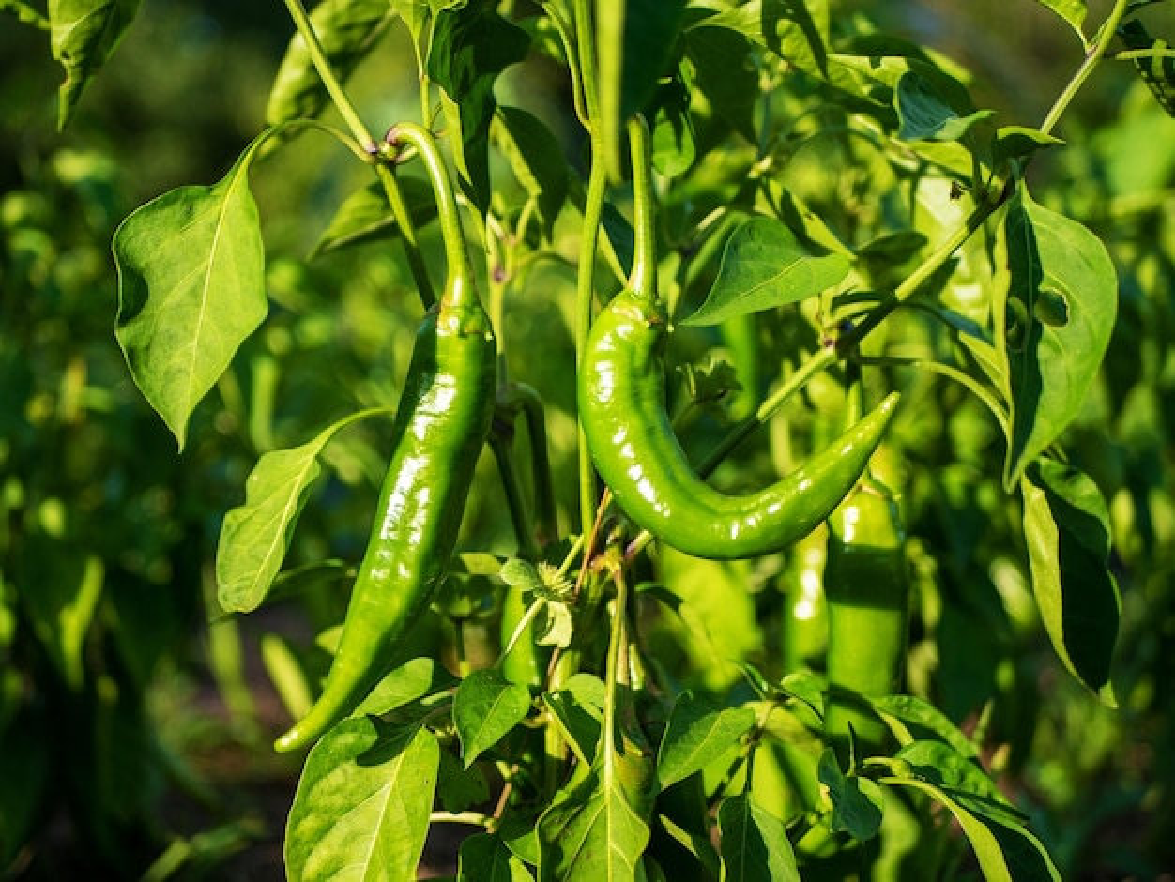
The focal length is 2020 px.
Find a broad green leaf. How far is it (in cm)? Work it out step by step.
Pixel: (188, 288)
Endpoints: (181, 449), (263, 134)
Span in the image = √((263 − 181)² + (449 − 134)²) = 325 px
True span ≈ 8.7 cm
Depth = focal length × true span ÷ span in the image = 2020 × 8.7 ÷ 325 = 54.1 cm
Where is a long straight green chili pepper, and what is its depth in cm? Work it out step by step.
Pixel: (415, 473)
Endpoints: (314, 738), (432, 141)
Span in the image = √((432 − 314)² + (738 − 141)²) = 609 px
True span ≈ 16.3 cm
Depth = focal length × true span ÷ span in the image = 2020 × 16.3 ÷ 609 = 54.1 cm
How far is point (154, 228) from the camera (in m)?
0.543
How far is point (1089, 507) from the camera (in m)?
0.580
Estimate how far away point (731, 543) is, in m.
0.528
